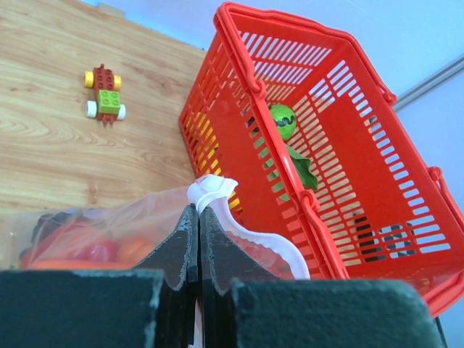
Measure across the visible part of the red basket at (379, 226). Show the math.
Physical size ≈ 44.8 cm
Edge pixels: (214, 38), (452, 303)
Size in pixels = √((452 − 214)² + (303 − 38)²) = 356 px
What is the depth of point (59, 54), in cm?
55.3
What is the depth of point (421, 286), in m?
0.399
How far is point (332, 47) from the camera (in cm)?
57.2
